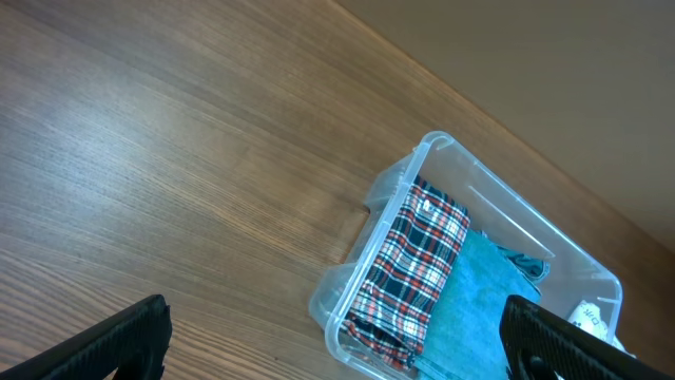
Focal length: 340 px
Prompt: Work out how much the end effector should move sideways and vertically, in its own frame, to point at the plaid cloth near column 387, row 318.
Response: 5.9 centimeters right, 24.7 centimeters down

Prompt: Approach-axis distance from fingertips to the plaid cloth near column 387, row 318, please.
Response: 23.3 centimeters

